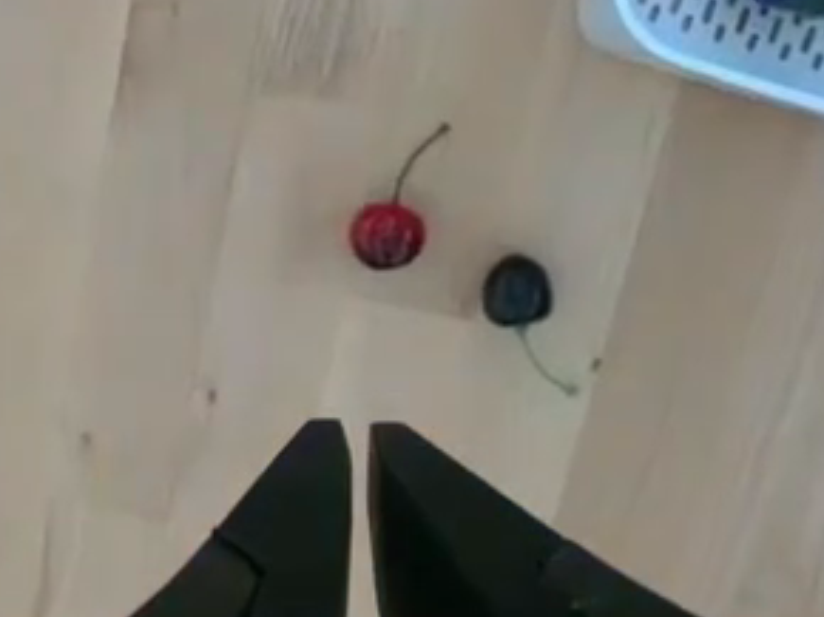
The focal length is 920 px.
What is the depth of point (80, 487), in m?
0.35
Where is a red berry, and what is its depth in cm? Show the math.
Pixel: (390, 226)
Endpoints: (350, 235), (424, 235)
Size in pixels = 424 - 350 = 74 px
Real size ~ 2.5 cm
Depth = focal length * real size / size in pixels = 920 * 2.5 / 74 = 31.1 cm
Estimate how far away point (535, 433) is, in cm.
33.3
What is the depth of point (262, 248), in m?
0.33
